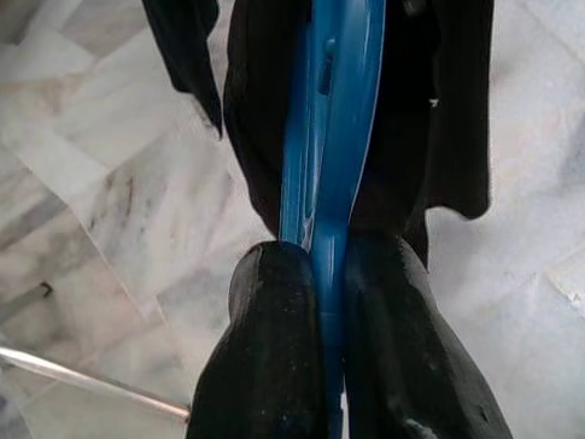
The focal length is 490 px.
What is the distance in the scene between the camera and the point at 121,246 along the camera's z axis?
97.7 centimetres

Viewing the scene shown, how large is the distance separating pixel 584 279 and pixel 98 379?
2.478ft

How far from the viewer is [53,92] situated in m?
1.18

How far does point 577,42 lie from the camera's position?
2.771ft

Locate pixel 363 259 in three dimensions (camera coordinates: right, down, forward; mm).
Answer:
(12, 7, 81)

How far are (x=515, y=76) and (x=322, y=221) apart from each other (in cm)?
89.2

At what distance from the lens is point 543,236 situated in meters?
0.76

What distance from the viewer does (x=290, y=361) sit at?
0.199ft

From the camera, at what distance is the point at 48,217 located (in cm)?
105.3

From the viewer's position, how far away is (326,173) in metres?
0.09

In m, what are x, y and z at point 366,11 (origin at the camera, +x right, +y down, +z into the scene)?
(0.012, -0.035, 0.083)

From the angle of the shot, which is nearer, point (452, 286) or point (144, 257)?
point (452, 286)

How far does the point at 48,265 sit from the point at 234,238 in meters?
0.42

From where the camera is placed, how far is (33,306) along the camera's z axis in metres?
0.99

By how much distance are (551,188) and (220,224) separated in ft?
1.89

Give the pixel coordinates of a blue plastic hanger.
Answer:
(329, 103)

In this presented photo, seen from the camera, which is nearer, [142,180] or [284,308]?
[284,308]

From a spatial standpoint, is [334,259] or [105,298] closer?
[334,259]
